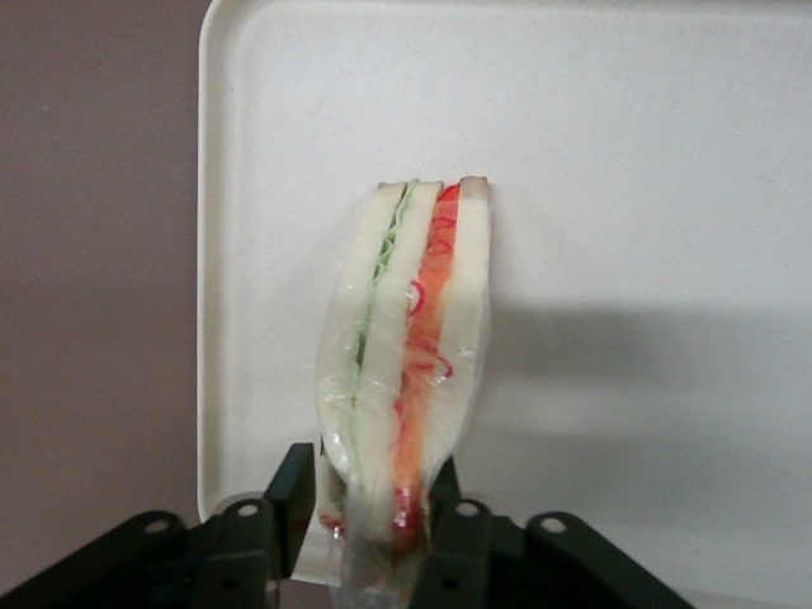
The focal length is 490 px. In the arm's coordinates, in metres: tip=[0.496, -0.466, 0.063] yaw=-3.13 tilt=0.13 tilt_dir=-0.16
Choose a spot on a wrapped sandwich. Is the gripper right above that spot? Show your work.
Wrapped sandwich: pixel (406, 369)
Going straight down, the gripper lands at: (372, 468)
Offset right in the image ~ 0.013 m
Offset up in the image ~ 0.037 m
Image right, in the arm's axes = (cos(yaw), sin(yaw)) = (cos(-3.13), sin(-3.13)) = (-1.000, -0.012)
Image up, in the arm's axes = (-sin(yaw), cos(yaw)) = (0.012, -1.000)
Move = offset right * image right + offset up * image up = 0.013 * (-1.000, -0.012) + 0.037 * (0.012, -1.000) = (-0.013, -0.037) m
New position = tip + move = (0.496, -0.466) + (-0.013, -0.037) = (0.483, -0.503) m
Length of the move = sqrt((-0.013)**2 + (-0.037)**2) = 0.039 m
Lined up (within 0.02 m)? 0.039 >= 0.02, so no
